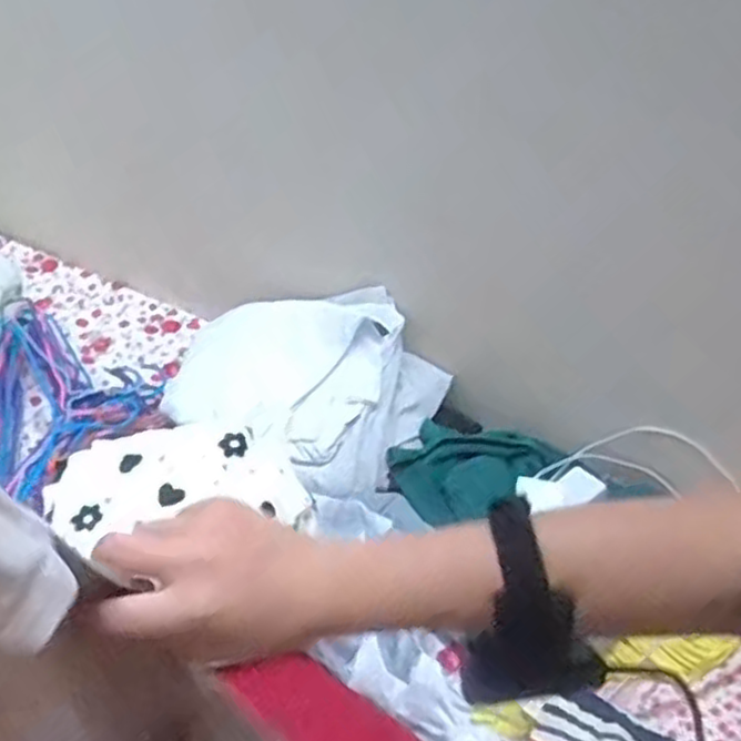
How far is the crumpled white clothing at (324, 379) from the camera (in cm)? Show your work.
Edge pixels: (207, 324), (420, 433)
Real span ~ 29.7 cm
Span in the image = sqrt((420 - 207)**2 + (433 - 324)**2) = 239 px
Focal length ~ 830 px
Distance from the camera = focal length * real span / span in the image = 830 * 29.7 / 239 = 103.1 cm
